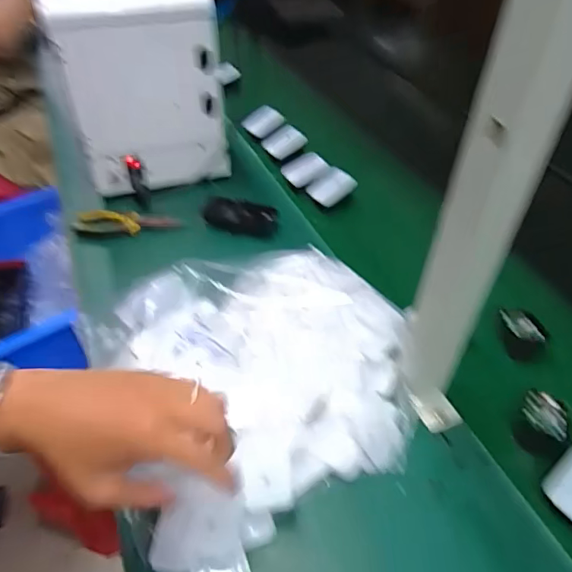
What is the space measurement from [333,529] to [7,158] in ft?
4.457

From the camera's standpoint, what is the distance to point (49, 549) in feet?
3.267

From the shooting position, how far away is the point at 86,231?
0.712 meters

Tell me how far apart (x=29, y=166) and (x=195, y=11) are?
929mm

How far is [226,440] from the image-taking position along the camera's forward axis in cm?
33.7

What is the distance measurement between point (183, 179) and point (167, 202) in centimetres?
9.1

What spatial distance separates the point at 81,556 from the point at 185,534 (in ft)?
2.648

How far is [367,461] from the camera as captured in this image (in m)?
0.438

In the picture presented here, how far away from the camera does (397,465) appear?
1.448 ft

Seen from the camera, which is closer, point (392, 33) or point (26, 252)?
point (26, 252)

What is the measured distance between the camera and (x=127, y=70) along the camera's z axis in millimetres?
685

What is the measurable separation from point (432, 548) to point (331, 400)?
0.495 feet

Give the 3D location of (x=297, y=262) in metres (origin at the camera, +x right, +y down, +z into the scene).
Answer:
(0.014, -0.028, 0.569)

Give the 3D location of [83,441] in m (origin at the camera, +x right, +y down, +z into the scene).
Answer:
(-0.134, 0.103, 0.311)

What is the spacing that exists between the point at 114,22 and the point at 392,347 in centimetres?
54.0

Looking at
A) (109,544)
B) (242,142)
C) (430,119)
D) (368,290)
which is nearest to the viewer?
(368,290)

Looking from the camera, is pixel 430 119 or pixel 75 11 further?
pixel 430 119

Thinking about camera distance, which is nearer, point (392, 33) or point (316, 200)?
point (316, 200)

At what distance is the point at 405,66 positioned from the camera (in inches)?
60.08

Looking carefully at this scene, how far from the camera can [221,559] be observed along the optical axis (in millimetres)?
373

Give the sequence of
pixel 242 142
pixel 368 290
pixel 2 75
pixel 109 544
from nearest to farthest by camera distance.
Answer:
pixel 368 290 → pixel 242 142 → pixel 109 544 → pixel 2 75

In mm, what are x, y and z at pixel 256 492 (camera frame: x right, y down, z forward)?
(-25, 178, 401)

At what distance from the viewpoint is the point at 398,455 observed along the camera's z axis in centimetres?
44.6
